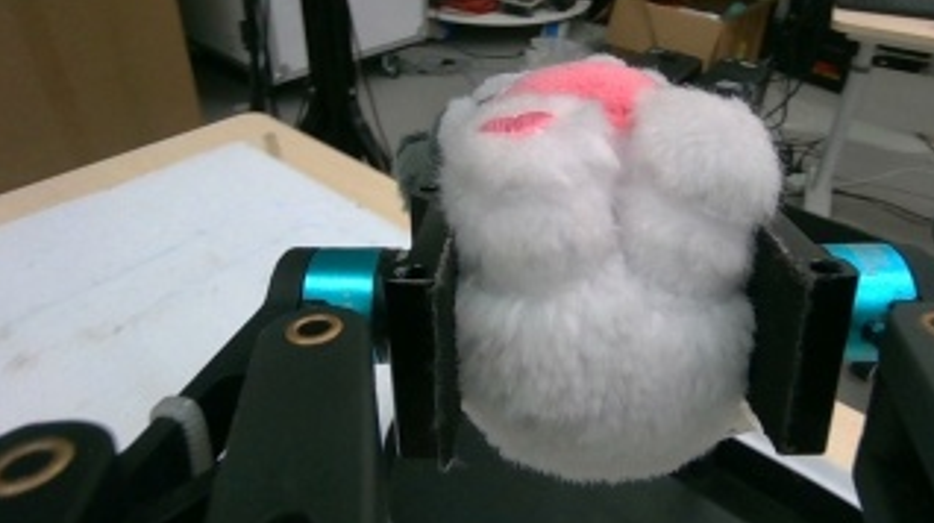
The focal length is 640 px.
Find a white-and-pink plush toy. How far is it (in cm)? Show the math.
Location: (606, 257)
Edges: (456, 255), (752, 275)
Span in pixels = √((752 - 456)² + (275 - 255)²) = 297 px
True span ≈ 4.0 cm
Depth = focal length · true span / span in pixels = 640 · 4.0 / 297 = 8.6 cm
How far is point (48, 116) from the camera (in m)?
1.687
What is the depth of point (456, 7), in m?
2.911
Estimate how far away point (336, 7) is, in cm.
139.5
